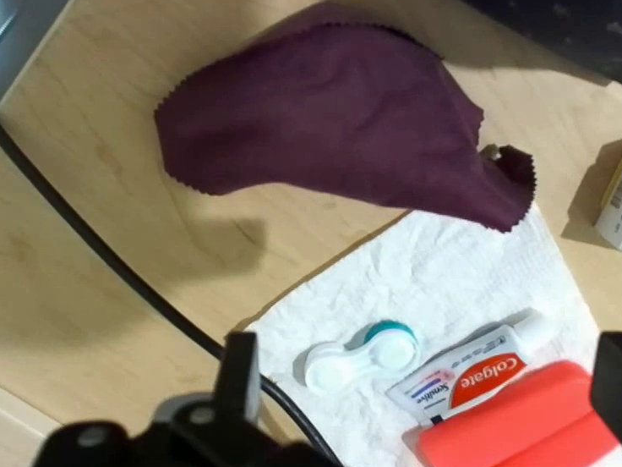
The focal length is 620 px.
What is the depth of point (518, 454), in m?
0.37
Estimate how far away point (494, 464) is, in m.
0.38
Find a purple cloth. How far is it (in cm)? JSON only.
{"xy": [334, 113], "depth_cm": 26.1}
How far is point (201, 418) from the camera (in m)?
0.11
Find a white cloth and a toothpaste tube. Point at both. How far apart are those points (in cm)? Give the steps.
White cloth: at (447, 276), depth ≈ 33.7 cm
Toothpaste tube: at (469, 371), depth ≈ 35.2 cm
Offset in the image plane ≈ 5.6 cm
Depth offset = 35.2 - 33.7 = 1.5 cm
Total distance = √(offset in the image plane² + depth offset²) = √(5.6² + 1.5²) = 5.8 cm
